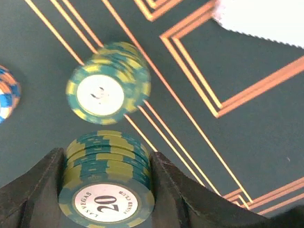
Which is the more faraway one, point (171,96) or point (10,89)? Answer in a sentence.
Given point (171,96) and point (10,89), the farther one from the lens is point (171,96).
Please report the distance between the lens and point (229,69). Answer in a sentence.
Point (229,69) sits 22.5 centimetres from the camera.
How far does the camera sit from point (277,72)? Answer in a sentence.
Point (277,72) has a depth from the camera of 22.9 centimetres.
